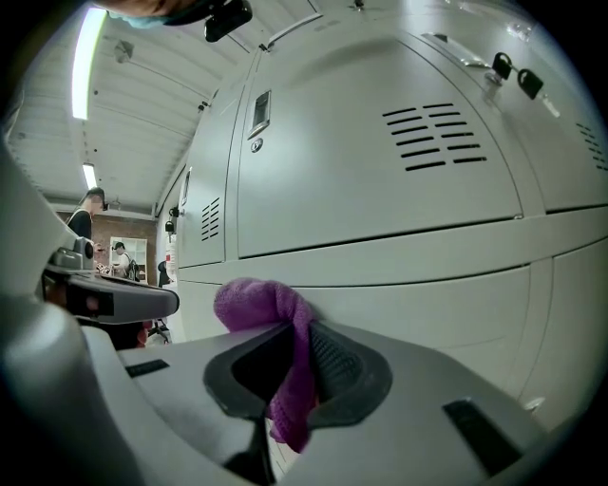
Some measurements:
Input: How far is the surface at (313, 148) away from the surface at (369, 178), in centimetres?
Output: That's roughly 5.7 cm.
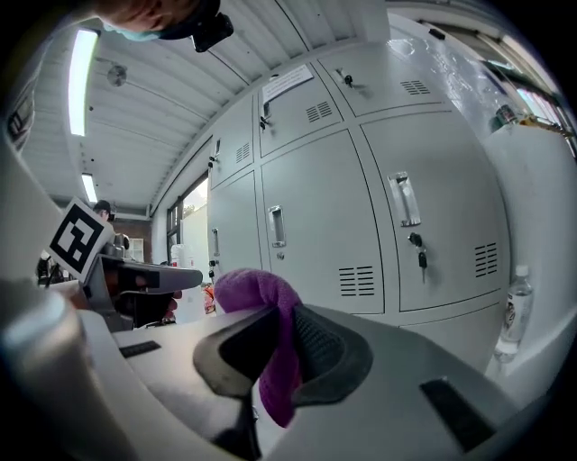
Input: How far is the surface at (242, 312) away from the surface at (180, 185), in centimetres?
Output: That's roughly 277.1 cm.
